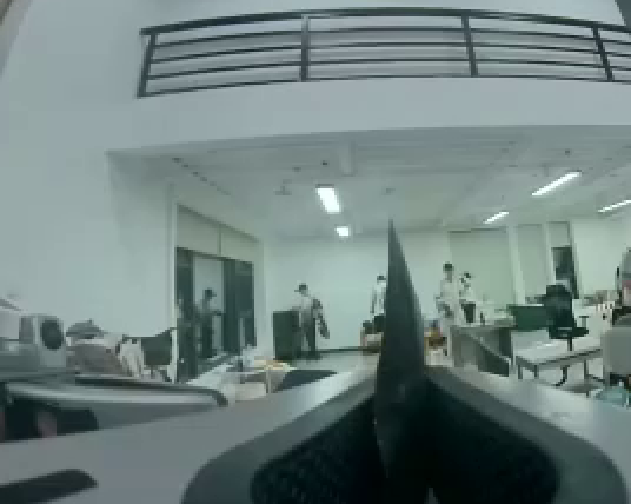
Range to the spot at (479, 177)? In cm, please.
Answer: 464 cm
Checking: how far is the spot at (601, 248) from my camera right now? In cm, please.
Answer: 610 cm
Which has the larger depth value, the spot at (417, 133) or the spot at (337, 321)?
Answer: the spot at (337, 321)
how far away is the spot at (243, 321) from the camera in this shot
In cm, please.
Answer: 712 cm
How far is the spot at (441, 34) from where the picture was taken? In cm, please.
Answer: 305 cm
